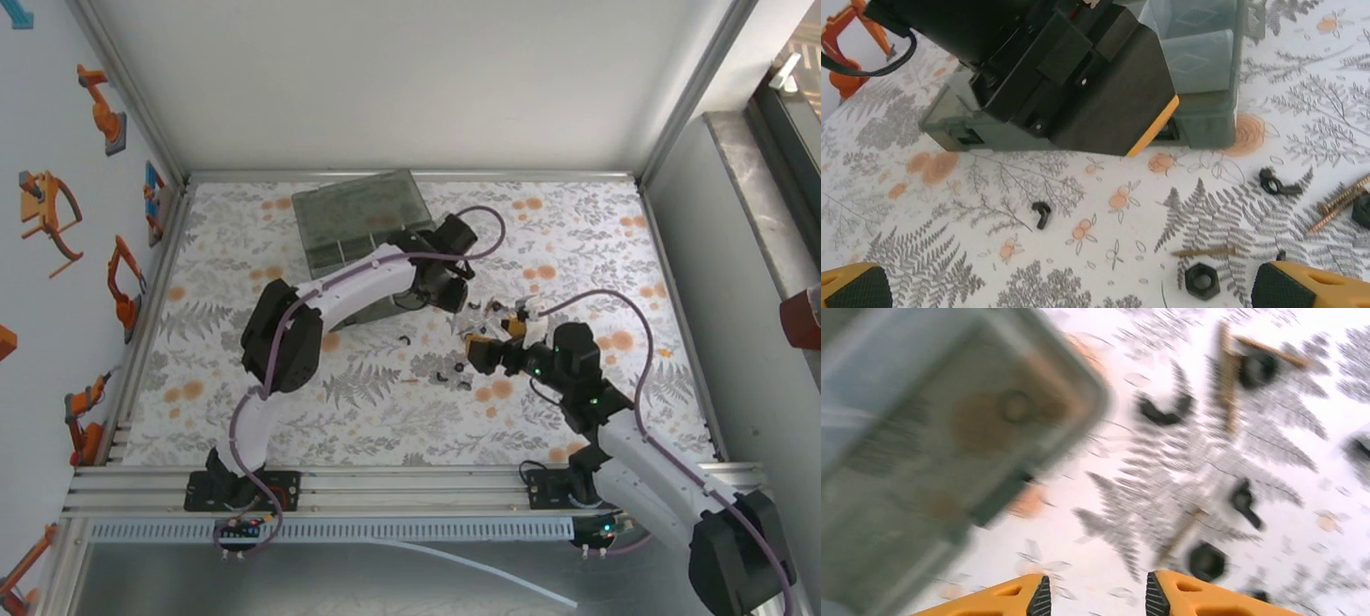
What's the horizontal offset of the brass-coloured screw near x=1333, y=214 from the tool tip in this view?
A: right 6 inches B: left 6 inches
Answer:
A: right 6 inches
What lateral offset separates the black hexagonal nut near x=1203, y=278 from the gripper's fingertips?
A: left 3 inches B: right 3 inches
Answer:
B: right 3 inches
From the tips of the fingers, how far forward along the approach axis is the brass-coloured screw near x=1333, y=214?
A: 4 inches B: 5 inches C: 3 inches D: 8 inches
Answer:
A: 4 inches
